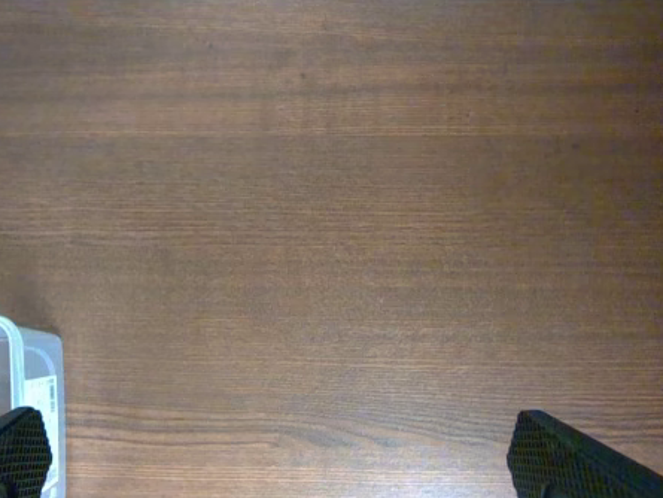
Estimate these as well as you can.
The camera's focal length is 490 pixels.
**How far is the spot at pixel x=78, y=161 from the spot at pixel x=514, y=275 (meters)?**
0.412 meters

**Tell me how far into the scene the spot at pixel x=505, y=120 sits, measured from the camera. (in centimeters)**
48.4 centimeters

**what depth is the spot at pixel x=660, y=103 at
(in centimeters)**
50.8 centimeters

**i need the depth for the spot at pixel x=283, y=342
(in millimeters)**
416 millimeters

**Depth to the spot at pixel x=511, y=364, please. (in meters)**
0.438 meters

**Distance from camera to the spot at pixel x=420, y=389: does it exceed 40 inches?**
no

